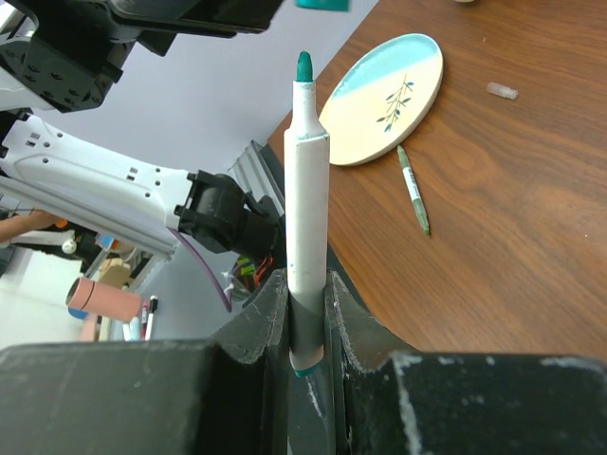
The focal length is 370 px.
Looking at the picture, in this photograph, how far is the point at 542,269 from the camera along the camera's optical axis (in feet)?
0.93

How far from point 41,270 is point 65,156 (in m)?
2.81

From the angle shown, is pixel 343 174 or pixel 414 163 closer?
pixel 414 163

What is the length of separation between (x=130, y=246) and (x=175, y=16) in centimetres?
107.1

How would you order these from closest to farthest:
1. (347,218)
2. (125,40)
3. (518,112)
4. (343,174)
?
(125,40)
(518,112)
(347,218)
(343,174)

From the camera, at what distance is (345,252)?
0.45m

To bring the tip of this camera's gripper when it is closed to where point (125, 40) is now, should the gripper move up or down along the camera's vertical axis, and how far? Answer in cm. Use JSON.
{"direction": "up", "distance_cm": 13.7}

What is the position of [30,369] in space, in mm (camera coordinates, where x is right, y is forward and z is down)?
(-25, 33, 12)

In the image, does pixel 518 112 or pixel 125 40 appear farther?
pixel 518 112

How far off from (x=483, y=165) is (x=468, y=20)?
0.23 m

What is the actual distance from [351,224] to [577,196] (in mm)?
234

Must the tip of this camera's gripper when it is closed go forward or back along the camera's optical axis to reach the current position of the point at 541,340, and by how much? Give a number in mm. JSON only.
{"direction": "forward", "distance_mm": 116}

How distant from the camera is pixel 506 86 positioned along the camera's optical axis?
0.38 metres

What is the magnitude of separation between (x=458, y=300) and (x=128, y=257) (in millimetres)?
1025

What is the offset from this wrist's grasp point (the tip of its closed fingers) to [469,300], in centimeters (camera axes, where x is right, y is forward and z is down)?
(13.5, 16.5, 3.9)

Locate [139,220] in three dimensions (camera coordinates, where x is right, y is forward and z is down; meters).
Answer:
(-0.358, 0.777, -0.027)

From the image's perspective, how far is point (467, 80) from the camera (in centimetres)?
41.9

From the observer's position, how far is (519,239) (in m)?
0.31

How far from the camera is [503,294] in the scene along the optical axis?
297 millimetres

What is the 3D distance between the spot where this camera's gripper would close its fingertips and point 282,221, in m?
0.41

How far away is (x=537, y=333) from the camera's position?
0.881ft

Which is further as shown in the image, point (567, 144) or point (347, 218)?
point (347, 218)

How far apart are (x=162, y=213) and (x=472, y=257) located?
1.120 ft

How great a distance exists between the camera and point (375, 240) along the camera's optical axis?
42.0 centimetres

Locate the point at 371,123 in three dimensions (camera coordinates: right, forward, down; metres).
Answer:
(0.081, 0.499, -0.147)

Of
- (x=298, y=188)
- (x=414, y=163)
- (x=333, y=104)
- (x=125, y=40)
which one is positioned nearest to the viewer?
(x=298, y=188)

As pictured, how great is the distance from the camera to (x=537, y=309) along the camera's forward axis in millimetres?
275
